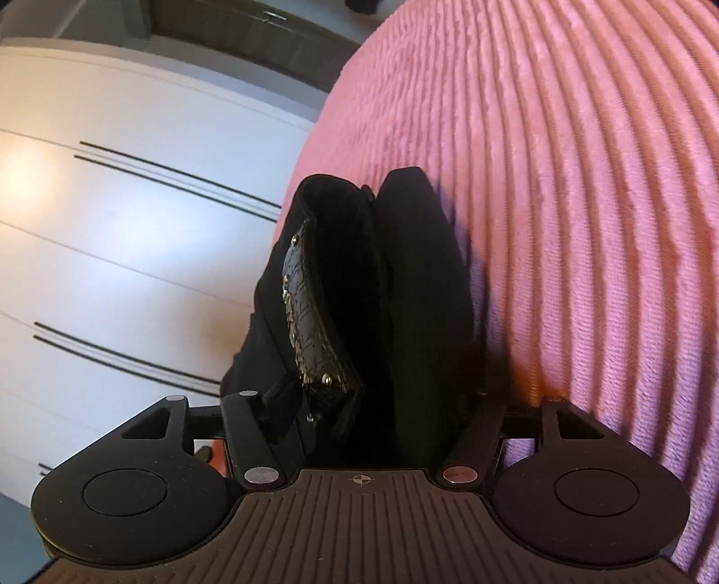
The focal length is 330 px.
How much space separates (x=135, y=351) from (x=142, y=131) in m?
0.98

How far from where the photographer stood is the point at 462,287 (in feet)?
0.44

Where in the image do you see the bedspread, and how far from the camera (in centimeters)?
[562,202], 10.5 centimeters

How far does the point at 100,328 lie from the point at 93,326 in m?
0.04

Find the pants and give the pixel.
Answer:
(414, 279)

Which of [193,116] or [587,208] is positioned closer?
[587,208]

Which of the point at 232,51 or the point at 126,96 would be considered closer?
the point at 126,96

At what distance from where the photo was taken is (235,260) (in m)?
1.39

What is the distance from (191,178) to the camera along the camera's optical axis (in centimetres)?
124.3

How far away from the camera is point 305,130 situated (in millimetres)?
1404

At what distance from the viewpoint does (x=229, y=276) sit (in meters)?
1.39

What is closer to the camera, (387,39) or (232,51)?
(387,39)

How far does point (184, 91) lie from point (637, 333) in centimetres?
169.3

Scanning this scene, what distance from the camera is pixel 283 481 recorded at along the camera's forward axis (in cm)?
5.7

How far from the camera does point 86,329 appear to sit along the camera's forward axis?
1.11 m

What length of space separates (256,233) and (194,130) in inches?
22.49

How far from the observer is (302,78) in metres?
2.69

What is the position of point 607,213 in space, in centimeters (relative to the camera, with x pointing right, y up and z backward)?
(7.8, 2.9, -8.7)

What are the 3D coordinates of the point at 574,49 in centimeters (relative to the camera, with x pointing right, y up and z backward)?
(9.4, 11.6, -9.7)
